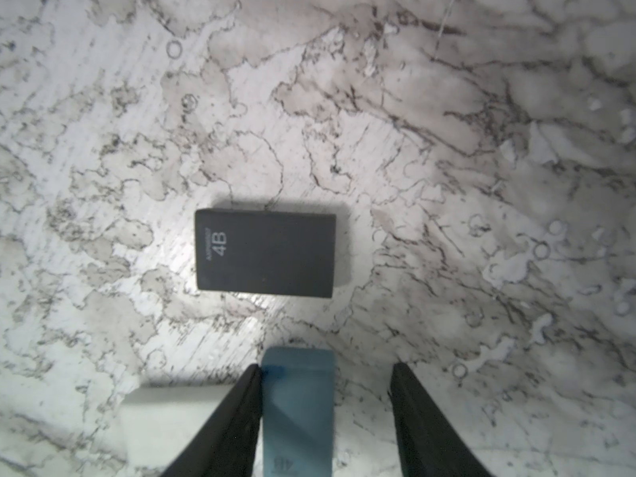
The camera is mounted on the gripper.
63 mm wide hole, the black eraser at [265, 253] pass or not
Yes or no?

Yes

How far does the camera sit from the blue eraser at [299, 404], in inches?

Roughly 3.4 in

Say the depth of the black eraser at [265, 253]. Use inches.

Roughly 3.5 in

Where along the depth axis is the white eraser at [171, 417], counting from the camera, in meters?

Roughly 0.099 m

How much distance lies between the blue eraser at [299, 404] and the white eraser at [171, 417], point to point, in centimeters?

Roughly 5.1 cm

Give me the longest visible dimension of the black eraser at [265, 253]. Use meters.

Roughly 0.046 m

